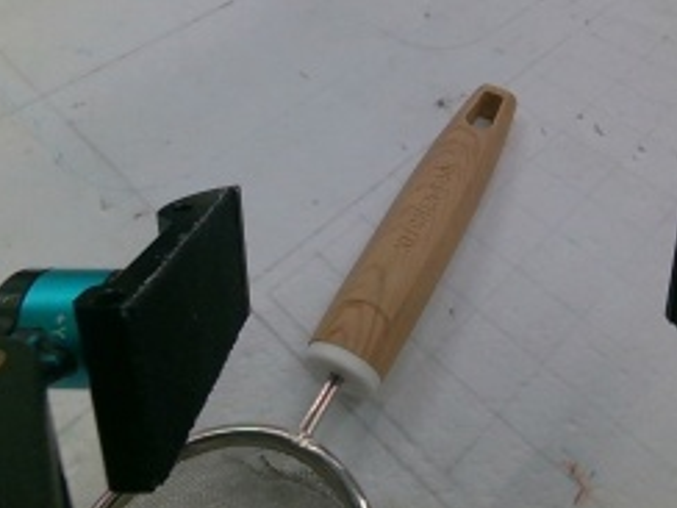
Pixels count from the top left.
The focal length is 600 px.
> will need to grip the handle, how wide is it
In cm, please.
2.1 cm.
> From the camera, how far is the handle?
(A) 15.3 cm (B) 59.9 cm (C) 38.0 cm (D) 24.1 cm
A
